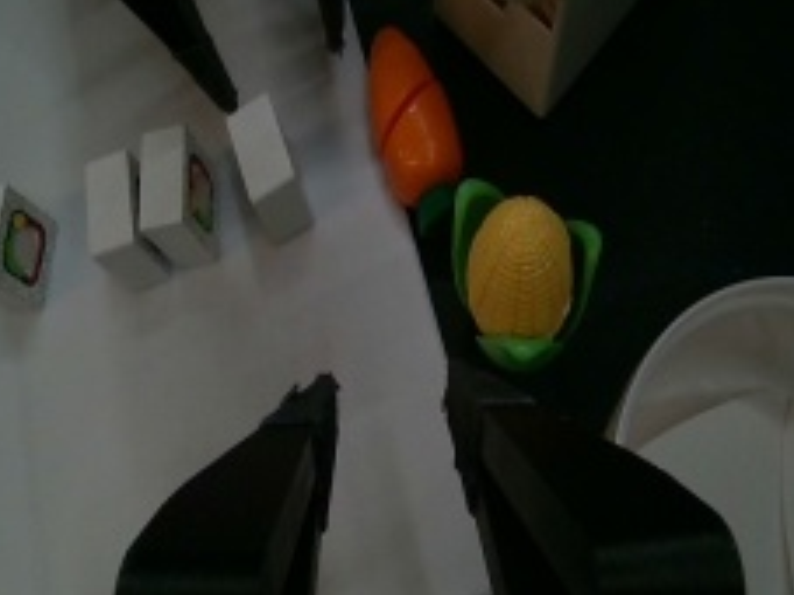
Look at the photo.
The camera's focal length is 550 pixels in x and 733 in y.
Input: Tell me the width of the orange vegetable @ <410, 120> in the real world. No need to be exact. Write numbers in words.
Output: Three centimetres
